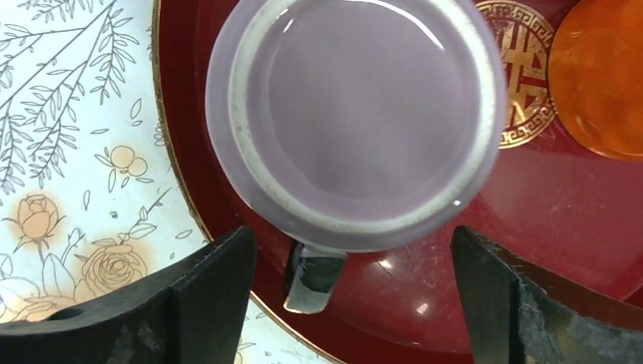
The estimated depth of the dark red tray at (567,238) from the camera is 21 centimetres.
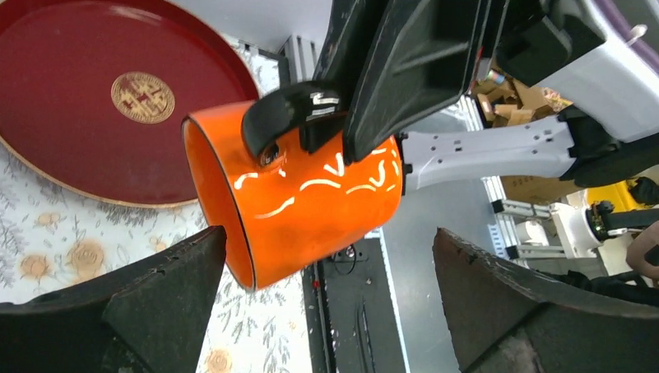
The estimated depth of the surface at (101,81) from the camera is 41 centimetres.
